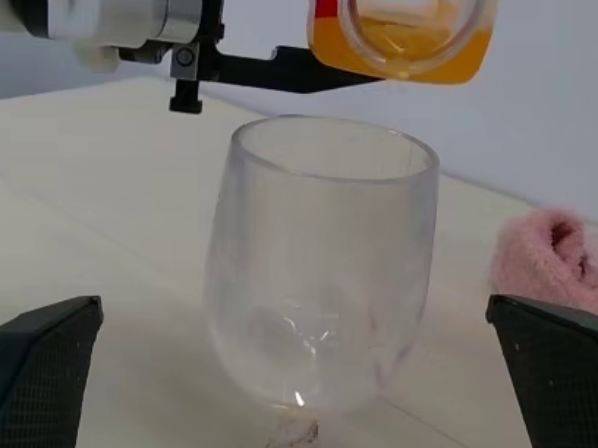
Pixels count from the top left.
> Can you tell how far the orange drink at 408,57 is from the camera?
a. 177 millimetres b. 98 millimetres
a.
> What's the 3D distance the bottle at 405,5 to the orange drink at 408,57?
15 millimetres
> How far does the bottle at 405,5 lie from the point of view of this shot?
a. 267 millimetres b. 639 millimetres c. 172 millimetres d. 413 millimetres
c.
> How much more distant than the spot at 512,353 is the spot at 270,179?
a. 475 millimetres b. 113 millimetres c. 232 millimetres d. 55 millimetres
d.
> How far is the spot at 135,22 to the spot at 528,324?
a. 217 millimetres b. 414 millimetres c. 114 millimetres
c.
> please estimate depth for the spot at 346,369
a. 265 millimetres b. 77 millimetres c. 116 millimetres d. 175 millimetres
d.
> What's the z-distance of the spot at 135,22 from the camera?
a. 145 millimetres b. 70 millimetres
a.
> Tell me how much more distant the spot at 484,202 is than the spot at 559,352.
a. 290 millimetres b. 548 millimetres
b.
